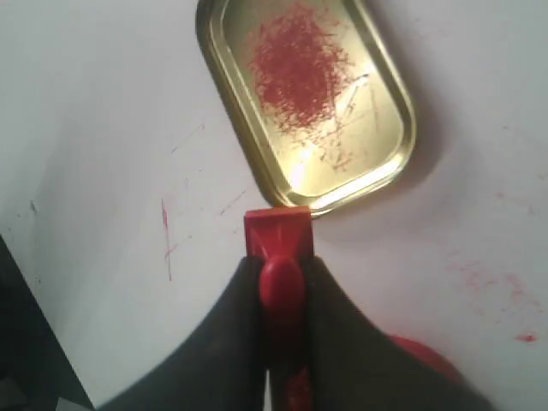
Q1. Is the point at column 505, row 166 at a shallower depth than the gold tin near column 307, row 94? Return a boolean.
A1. True

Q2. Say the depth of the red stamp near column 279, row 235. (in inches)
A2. Roughly 4.5 in.

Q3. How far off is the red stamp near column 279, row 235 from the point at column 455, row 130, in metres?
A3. Roughly 0.090 m.

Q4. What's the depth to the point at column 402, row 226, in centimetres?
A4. Roughly 17.5 cm.

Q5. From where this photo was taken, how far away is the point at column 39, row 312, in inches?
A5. Roughly 14.7 in.

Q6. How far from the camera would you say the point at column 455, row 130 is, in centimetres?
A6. Roughly 16.1 cm.

